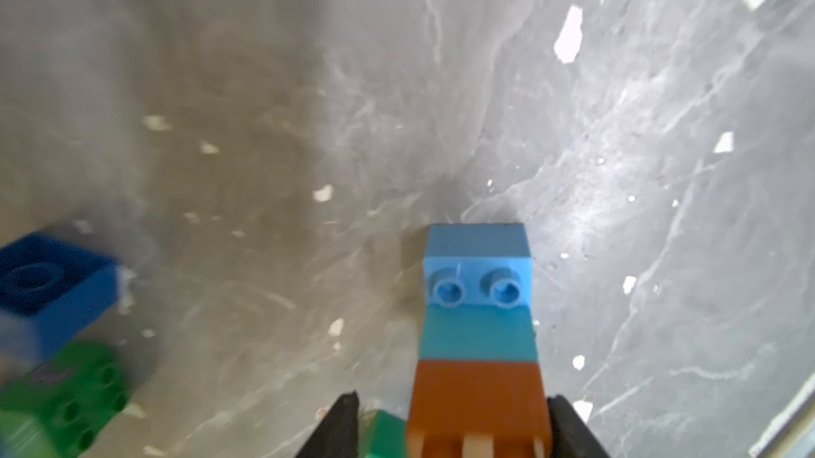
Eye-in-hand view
From the camera's view, to catch the long green brick at column 50, row 412 before it topples sideways into the orange brick at column 480, row 432, put the support on its left or right side?
[A] left [B] right
B
If a photographer sorted just the long green brick at column 50, row 412 and the orange brick at column 480, row 432 into near and far layers, would the orange brick at column 480, row 432 go in the foreground or the background?
[A] the background [B] the foreground
B
Taking leftward in the camera view as positive, is the sideways position of the long green brick at column 50, row 412 minus that of the gripper negative or positive?
[A] positive [B] negative
A
